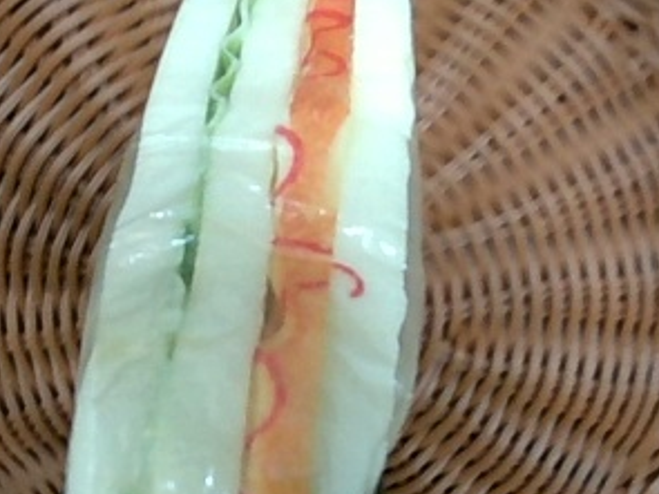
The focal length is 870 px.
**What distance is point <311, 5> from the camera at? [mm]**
Somewhere near 161mm.

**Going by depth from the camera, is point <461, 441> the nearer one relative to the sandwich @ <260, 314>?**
No

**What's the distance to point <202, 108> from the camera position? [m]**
Depth: 0.152m.

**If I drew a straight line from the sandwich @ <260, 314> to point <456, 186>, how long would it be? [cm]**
About 9.6cm, straight-line.

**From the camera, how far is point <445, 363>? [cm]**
Looks like 22.8cm.

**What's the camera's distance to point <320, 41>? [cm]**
Roughly 15.8cm from the viewpoint.

